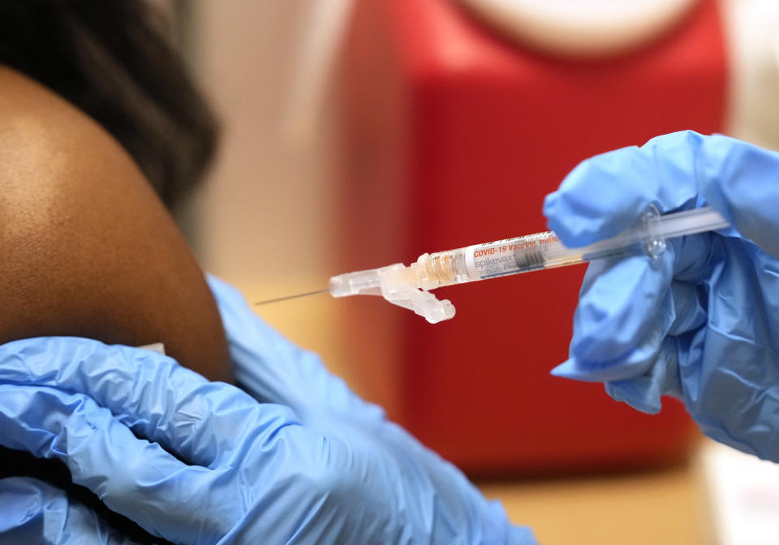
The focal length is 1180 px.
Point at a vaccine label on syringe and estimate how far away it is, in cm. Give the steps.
Location: (509, 255)
Edges: (465, 266), (559, 243)
Size in the image = sqrt((559 - 465)^2 + (266 - 243)^2) = 97 px
Physical size: about 2.3 cm
Distance from the camera = focal length * physical size / size in the image = 1180 * 2.3 / 97 = 28.0 cm
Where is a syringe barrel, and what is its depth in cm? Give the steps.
Location: (494, 260)
Edges: (418, 272), (580, 251)
Size in the image = sqrt((580 - 418)^2 + (272 - 251)^2) = 163 px
Physical size: about 3.8 cm
Distance from the camera = focal length * physical size / size in the image = 1180 * 3.8 / 163 = 27.5 cm
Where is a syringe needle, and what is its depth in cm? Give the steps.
Location: (291, 297)
Edges: (254, 303), (329, 290)
Size in the image = sqrt((329 - 254)^2 + (303 - 290)^2) = 76 px
Physical size: about 2.0 cm
Distance from the camera = focal length * physical size / size in the image = 1180 * 2.0 / 76 = 31.1 cm
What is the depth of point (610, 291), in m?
0.248
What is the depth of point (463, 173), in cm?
38.4
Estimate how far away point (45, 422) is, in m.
0.269
